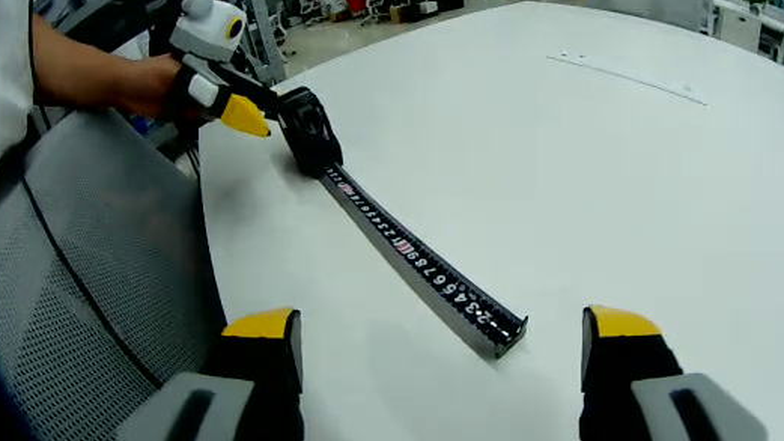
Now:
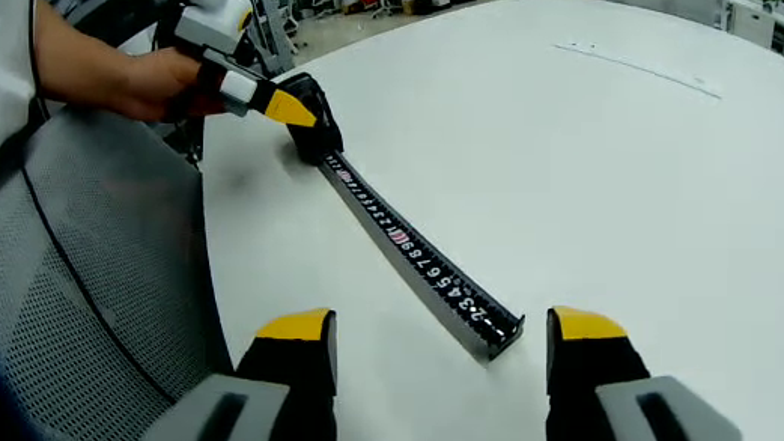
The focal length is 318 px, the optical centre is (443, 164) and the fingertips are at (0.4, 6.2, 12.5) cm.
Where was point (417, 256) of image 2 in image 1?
[423, 265]
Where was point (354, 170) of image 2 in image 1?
[355, 183]
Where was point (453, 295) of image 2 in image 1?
[459, 300]
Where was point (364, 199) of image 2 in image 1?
[368, 211]
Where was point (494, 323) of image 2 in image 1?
[500, 325]
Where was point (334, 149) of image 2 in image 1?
[334, 162]
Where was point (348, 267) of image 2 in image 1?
[354, 276]
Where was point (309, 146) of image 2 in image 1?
[309, 160]
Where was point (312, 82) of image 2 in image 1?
[311, 96]
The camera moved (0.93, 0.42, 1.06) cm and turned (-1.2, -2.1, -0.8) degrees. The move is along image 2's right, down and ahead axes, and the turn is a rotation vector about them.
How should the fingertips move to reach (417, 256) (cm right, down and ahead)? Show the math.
Same point in image 1: (423, 265)
Lens distortion: small
With the camera's turn undone = (423, 265) rotated by (1.2, 2.1, 0.8) degrees = (433, 257)
Disparity in x = 433 − 417 = 16 px
Pixels from centre = 433 − 443 = -10 px
Depth = (focal length × move right − pixels from centre × move ahead) ÷ disparity = (318 × 0.93 − (-10) × 1.06) ÷ 16 = (295.74 − (-10.6)) ÷ 16 = 306.34 ÷ 16 = 19.1 cm
Right of the camera ≈ -1.6 cm
Down from the camera ≈ 5.8 cm
From the fingertips = (right, down, depth) − fingertips = (-1.6, 5.8, 19.1) − (0.4, 6.2, 12.5) = (-2.0, -0.4, 6.6) cm
Between the fingers? no
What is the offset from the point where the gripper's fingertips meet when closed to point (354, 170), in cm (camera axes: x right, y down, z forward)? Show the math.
Same point in image 1: (355, 183)
Lens distortion: small
With the camera's turn undone = (355, 183) rotated by (1.2, 2.1, 0.8) degrees = (367, 175)
Disparity in x = 367 − 354 = 13 px
Pixels from centre = 367 − 443 = -76 px
Depth = (focal length × move right − pixels from centre × move ahead) ÷ disparity = (318 × 0.93 − (-76) × 1.06) ÷ 13 = (295.74 − (-80.56)) ÷ 13 = 376.3 ÷ 13 = 28.9 cm
Right of the camera ≈ -8.3 cm
Down from the camera ≈ 0.6 cm
From the fingertips = (right, down, depth) − fingertips = (-8.3, 0.6, 28.9) − (0.4, 6.2, 12.5) = (-8.7, -5.6, 16.4) cm
Between the fingers? no
